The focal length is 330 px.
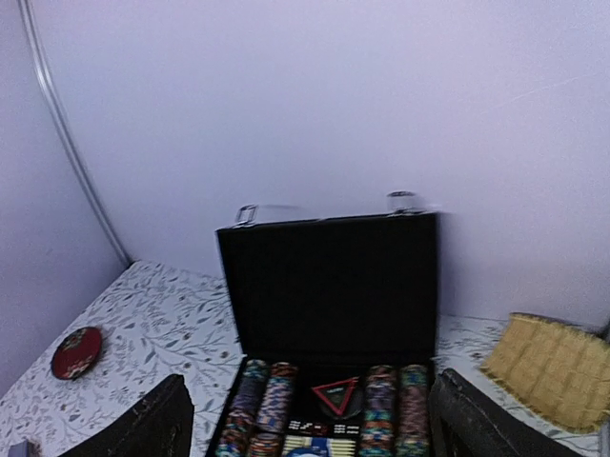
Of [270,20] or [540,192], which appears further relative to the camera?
[270,20]

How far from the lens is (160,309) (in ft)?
2.217

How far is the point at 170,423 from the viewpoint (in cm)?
7.8

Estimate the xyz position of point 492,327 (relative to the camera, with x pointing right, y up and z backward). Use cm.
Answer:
(30.0, -16.2, -45.1)

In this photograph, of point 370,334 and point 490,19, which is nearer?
point 490,19

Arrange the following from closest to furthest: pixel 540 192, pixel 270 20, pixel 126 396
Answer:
pixel 540 192
pixel 270 20
pixel 126 396

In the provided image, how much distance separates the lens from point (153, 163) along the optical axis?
1.978 feet

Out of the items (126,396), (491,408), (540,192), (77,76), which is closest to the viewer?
(491,408)

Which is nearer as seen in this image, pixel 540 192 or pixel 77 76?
pixel 540 192

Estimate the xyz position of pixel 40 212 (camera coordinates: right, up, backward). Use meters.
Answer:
(-0.698, 0.037, -0.654)

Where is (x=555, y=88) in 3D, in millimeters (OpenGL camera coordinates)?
(269, 151, -259)

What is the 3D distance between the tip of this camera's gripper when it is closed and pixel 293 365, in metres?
0.389

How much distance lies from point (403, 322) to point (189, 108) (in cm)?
46.2

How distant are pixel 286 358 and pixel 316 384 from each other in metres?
0.061

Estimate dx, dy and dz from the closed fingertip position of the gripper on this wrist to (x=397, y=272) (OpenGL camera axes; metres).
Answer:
(0.113, -0.006, -0.303)

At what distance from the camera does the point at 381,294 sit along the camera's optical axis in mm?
408

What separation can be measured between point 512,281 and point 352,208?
0.885 ft

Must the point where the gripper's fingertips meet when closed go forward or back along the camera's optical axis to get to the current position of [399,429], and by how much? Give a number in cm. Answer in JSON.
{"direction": "forward", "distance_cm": 23.3}

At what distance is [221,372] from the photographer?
0.500 meters

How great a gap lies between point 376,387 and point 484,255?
0.235 meters

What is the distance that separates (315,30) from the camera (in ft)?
1.119

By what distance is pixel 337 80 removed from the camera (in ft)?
1.210

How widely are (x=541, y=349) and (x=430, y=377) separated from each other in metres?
0.186

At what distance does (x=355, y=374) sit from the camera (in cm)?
42.5

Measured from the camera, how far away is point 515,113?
11.74 inches

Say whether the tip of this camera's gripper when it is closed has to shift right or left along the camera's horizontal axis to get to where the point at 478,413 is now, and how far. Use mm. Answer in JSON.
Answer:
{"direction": "right", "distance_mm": 42}

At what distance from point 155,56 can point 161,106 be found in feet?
0.299
